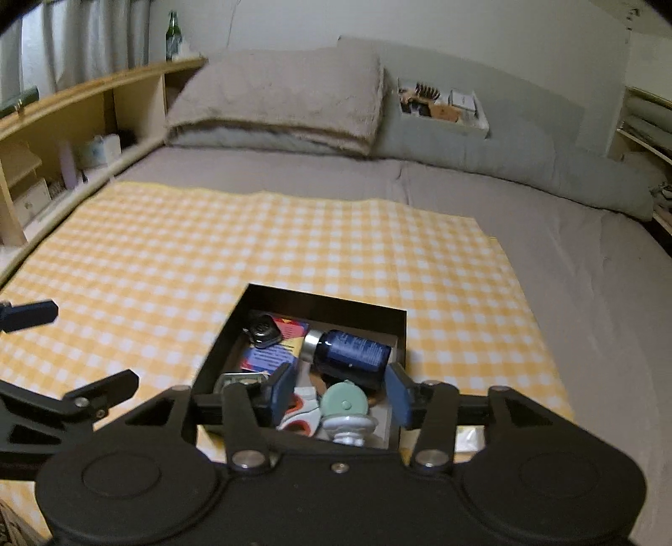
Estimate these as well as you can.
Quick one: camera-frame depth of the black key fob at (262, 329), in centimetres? 36.7
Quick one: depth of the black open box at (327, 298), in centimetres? 37.1
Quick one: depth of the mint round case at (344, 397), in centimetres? 31.3
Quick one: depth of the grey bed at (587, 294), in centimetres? 53.0
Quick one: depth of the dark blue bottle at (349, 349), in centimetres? 32.3
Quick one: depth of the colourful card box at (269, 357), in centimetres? 35.3
